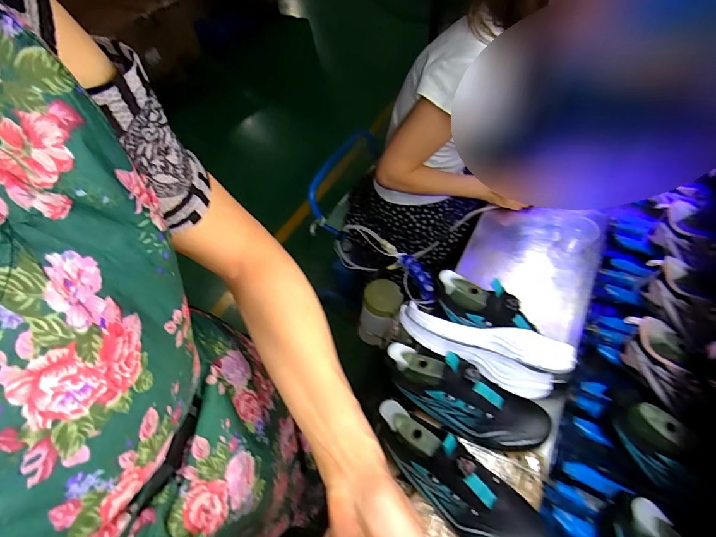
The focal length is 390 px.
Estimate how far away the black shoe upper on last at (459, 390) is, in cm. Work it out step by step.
Endpoints: (386, 348), (543, 443)
Actual size ≈ 25.4 cm
Size in pixels = sqrt((543 - 386)^2 + (443 - 348)^2) = 184 px
Distance from the camera = focal length * actual size / size in pixels = 390 * 25.4 / 184 = 53.8 cm
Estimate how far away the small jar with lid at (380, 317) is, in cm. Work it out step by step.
Endpoints: (388, 279), (368, 344)
Actual size ≈ 13.3 cm
Size in pixels = sqrt((388 - 368)^2 + (344 - 279)^2) = 68 px
Distance from the camera = focal length * actual size / size in pixels = 390 * 13.3 / 68 = 76.3 cm
